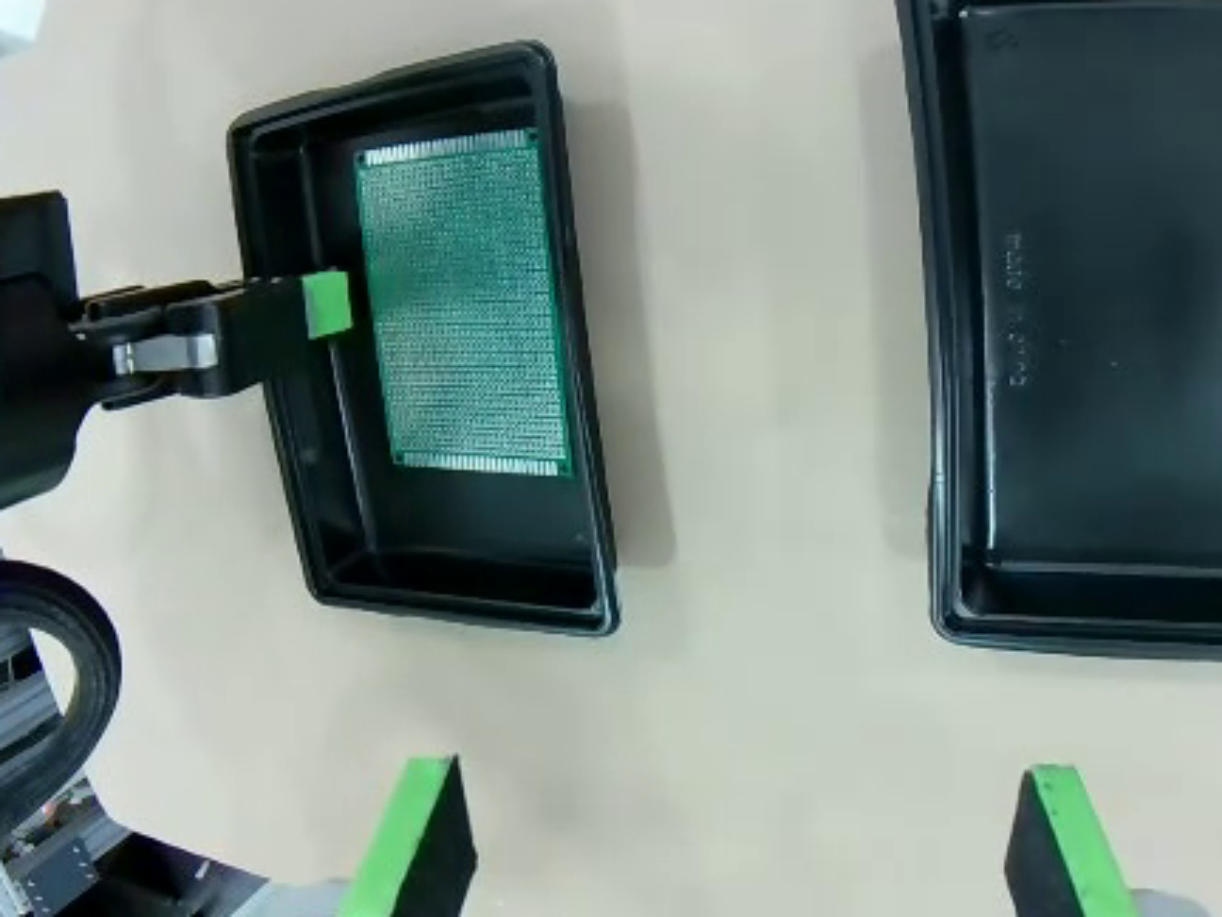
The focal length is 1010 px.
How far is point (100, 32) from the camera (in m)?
0.367
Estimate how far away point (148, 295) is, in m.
0.273
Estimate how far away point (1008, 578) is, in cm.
29.2
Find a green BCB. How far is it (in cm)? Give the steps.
Pixel: (465, 307)
Edges: (444, 140), (485, 472)
Span in pixels = √((485 − 444)² + (472 − 140)²) = 335 px
Actual span ≈ 11.9 cm
Distance = focal length × actual span ÷ span in pixels = 1010 × 11.9 ÷ 335 = 35.9 cm
